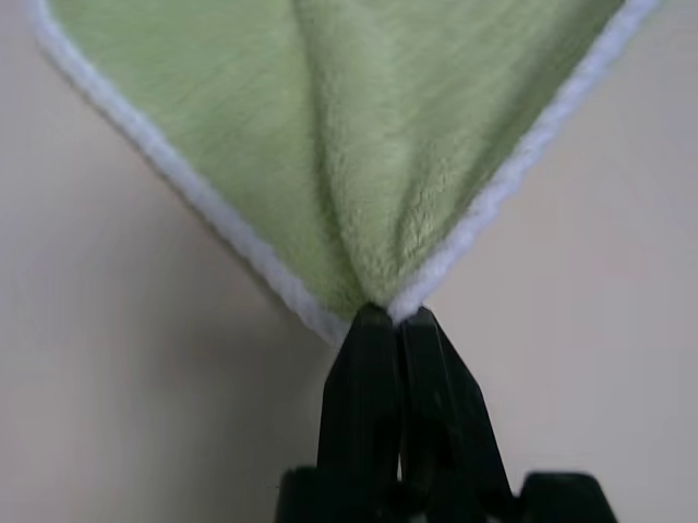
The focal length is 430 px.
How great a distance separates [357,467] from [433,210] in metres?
0.08

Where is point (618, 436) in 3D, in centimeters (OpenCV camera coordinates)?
(10.9, 6.9, 17.2)

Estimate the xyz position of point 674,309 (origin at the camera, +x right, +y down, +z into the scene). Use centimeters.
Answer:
(14.0, 1.8, 18.3)

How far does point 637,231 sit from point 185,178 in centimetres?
19.0

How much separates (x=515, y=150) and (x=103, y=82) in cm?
15.2

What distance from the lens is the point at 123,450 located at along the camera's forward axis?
15.7 centimetres

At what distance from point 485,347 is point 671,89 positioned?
0.495 ft

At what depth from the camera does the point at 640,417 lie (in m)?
0.17

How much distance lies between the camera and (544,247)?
0.18 meters

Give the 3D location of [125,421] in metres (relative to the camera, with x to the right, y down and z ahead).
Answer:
(-0.085, 0.058, 0.158)

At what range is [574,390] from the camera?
17.4 cm

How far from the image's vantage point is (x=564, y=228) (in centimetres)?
18.5

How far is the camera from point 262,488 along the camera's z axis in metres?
0.16

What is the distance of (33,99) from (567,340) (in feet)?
0.81

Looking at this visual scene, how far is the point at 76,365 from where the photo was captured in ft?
0.53

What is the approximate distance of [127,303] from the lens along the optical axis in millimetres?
166

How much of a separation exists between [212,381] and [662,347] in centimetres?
18.8

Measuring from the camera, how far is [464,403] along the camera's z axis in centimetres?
7.7
